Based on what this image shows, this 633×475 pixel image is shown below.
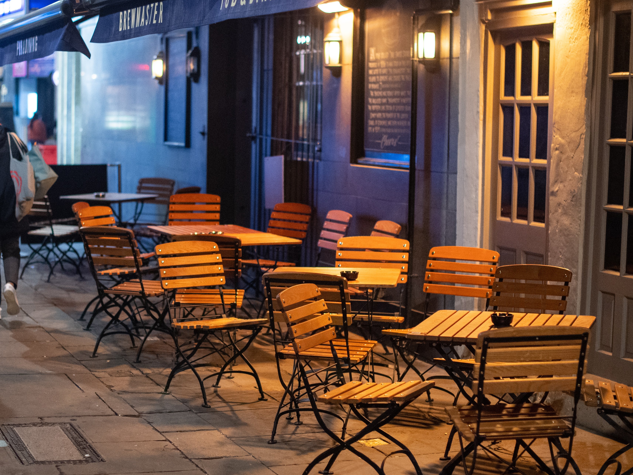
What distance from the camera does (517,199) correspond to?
881 cm

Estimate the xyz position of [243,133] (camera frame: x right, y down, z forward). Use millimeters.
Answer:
(-903, -1286, 13792)

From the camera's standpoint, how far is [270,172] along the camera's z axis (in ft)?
40.1

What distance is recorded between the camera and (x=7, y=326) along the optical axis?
974cm

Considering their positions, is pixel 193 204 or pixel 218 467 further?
pixel 193 204

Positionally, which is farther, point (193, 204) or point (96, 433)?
point (193, 204)

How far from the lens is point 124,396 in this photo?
294 inches

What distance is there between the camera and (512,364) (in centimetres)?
504

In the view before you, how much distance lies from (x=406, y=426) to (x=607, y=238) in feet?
6.41

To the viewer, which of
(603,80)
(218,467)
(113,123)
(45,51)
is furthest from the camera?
(113,123)

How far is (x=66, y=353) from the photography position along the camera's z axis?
344 inches

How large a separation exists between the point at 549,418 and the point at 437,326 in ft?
3.72

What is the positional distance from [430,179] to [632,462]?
367 centimetres

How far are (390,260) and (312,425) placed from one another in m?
2.24

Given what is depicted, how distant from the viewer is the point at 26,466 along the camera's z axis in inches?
228

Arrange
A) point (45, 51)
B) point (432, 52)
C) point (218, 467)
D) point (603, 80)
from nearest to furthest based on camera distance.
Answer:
point (218, 467), point (603, 80), point (432, 52), point (45, 51)

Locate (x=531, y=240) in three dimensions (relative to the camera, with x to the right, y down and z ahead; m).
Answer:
(1.64, 0.03, 8.59)

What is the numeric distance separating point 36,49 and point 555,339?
849 centimetres

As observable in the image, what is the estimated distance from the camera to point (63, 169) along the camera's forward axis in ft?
49.3

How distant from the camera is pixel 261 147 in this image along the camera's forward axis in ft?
42.6

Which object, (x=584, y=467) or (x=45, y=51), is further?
(x=45, y=51)

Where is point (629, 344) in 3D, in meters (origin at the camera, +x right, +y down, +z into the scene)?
(2.07, 0.71, 7.51)

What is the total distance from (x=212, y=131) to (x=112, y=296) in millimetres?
4747
